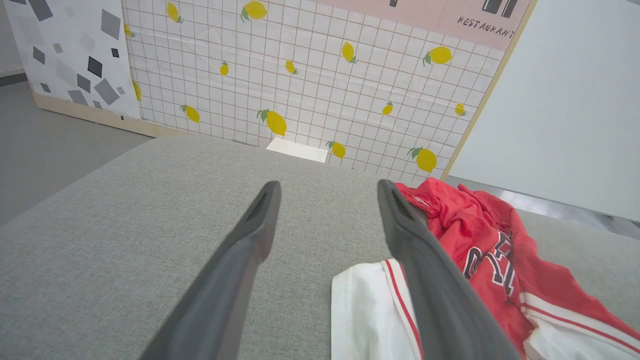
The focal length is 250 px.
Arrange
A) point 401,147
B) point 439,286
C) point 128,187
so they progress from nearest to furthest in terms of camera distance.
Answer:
point 439,286 < point 128,187 < point 401,147

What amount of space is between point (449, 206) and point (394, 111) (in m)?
0.59

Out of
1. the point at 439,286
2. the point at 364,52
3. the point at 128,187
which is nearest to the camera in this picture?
the point at 439,286

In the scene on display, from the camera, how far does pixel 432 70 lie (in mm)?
768

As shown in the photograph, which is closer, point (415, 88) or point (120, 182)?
point (120, 182)

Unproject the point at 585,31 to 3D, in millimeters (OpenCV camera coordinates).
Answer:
(939, -487, 789)

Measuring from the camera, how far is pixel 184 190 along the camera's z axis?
1.006 feet

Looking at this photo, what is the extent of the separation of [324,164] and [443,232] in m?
0.22

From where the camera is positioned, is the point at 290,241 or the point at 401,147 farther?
the point at 401,147

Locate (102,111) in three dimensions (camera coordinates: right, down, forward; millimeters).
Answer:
(-930, -253, 1017)

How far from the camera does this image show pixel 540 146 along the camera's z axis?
1017 mm

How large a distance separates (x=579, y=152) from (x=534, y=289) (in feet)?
4.03

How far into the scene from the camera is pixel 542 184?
3.625ft

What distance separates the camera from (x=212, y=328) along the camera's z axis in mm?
54

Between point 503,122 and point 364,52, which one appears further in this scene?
point 503,122

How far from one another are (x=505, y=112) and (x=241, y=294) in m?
1.22

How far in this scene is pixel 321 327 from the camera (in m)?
0.20

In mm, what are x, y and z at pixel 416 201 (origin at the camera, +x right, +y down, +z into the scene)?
(138, 44, 340)

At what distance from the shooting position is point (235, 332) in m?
0.06

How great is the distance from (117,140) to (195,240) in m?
1.06

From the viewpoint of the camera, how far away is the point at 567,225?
1.389ft

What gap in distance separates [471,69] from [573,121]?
2.006ft

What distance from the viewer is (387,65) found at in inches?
30.73
